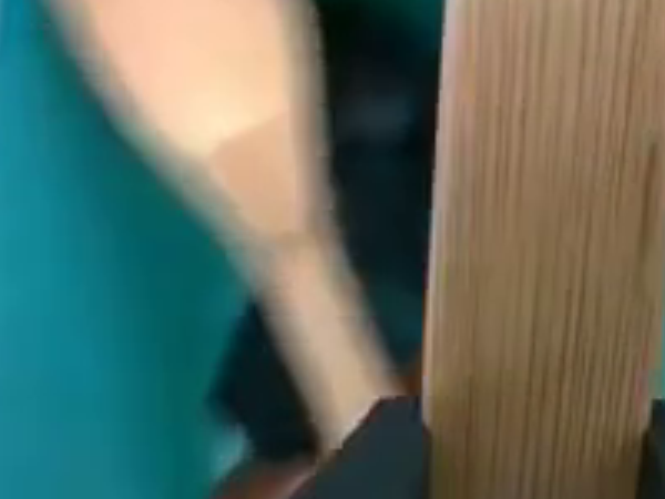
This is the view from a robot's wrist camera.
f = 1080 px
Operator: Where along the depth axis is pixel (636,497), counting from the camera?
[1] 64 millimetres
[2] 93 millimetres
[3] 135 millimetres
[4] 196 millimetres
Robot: [2]
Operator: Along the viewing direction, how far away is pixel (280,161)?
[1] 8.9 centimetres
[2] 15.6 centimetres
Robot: [2]
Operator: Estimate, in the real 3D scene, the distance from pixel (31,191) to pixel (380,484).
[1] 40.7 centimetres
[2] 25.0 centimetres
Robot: [2]
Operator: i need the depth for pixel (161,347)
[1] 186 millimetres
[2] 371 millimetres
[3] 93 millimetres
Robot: [2]
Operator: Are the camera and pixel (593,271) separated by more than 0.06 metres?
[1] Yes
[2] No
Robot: [1]
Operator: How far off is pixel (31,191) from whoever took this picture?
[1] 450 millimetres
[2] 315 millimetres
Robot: [2]
